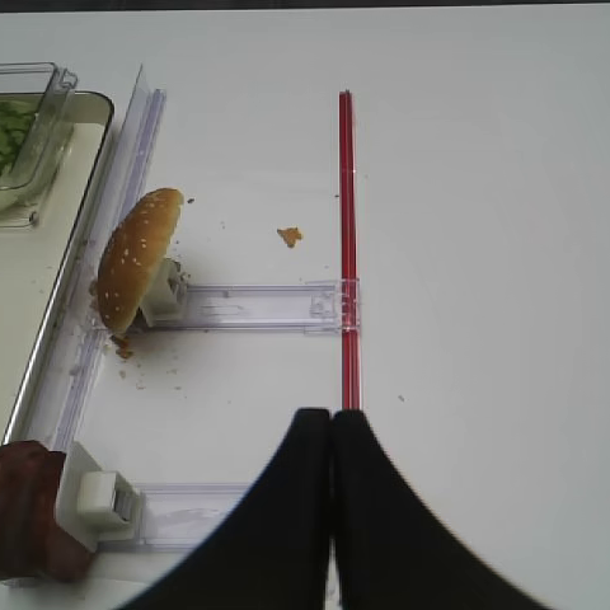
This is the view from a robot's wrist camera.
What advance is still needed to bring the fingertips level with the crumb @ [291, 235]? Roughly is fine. 13 in.
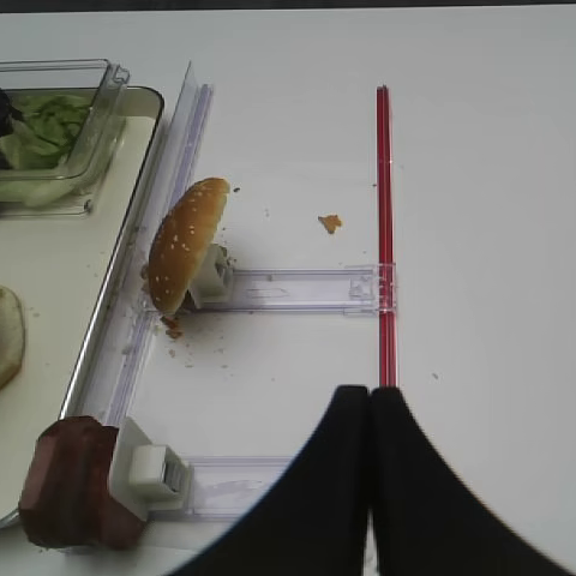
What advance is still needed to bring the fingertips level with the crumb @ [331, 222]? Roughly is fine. 13 in.
